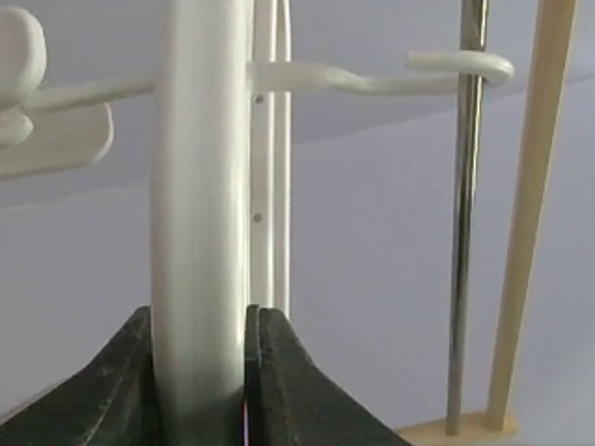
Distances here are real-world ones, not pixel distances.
distance between point (x=388, y=223) and point (x=290, y=359):
79.4 cm
depth at point (x=347, y=346):
85.2 cm
estimated depth of point (x=290, y=359):
10.8 cm
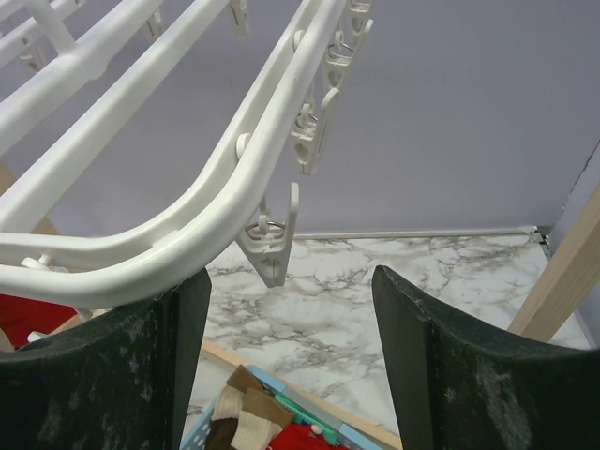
distance between point (x=530, y=100) and point (x=157, y=179):
60.8 cm
depth at point (x=157, y=179):
65.6 cm
estimated depth of point (x=530, y=100):
51.6 cm
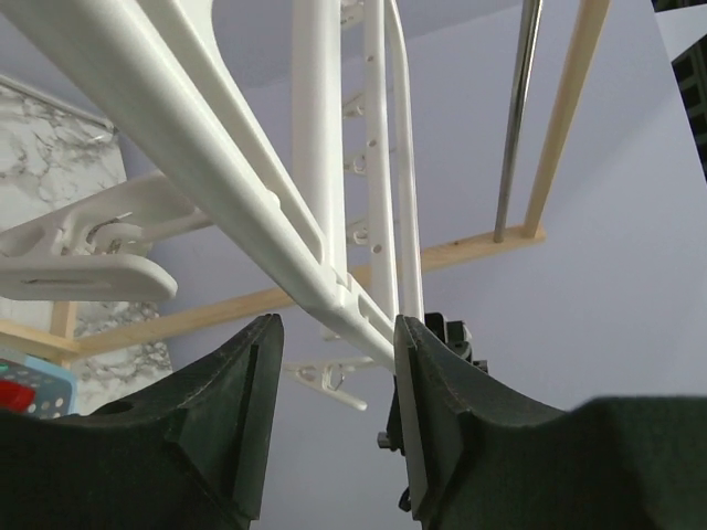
distance between point (x=97, y=372) and point (x=470, y=322):
57.5 cm
depth at point (x=97, y=372):
60.3 cm
estimated depth of point (x=297, y=327):
78.9 cm
